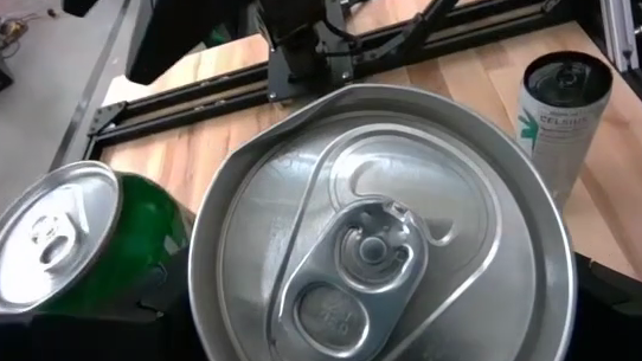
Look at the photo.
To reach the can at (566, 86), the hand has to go right.
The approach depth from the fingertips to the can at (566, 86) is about 7in.
